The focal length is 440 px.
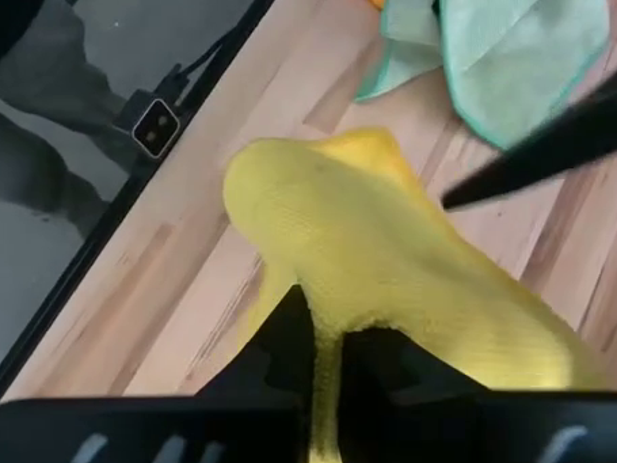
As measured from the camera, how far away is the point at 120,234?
38.8 cm

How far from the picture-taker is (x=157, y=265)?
14.65 inches

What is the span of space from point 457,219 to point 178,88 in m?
0.273

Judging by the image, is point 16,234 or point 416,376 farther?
point 16,234

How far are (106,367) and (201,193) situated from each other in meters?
0.166

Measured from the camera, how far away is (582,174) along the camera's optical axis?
1.132 feet

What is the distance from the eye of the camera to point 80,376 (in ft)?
1.140

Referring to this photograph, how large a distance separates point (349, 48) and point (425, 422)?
0.420 metres

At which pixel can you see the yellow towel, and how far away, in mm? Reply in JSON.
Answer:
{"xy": [341, 310], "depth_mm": 88}

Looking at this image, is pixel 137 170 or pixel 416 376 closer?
pixel 416 376

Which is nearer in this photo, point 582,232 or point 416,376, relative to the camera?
point 416,376

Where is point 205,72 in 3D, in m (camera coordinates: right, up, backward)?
(-0.105, 0.161, -0.438)

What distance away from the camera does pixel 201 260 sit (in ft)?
1.207

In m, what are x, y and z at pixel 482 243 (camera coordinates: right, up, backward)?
(0.129, -0.009, -0.338)

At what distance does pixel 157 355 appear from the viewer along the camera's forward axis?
345 millimetres

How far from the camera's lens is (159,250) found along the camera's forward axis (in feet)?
1.237

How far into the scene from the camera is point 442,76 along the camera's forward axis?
0.393 meters

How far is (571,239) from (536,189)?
0.045 m
